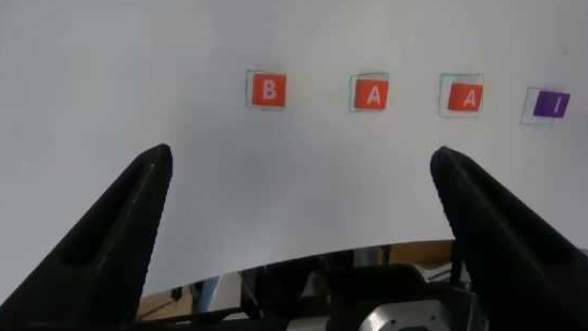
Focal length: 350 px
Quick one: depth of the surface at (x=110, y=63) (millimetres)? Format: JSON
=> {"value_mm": 299}
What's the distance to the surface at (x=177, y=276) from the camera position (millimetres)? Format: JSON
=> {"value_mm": 371}
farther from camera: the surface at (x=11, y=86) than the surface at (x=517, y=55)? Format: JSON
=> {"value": false}
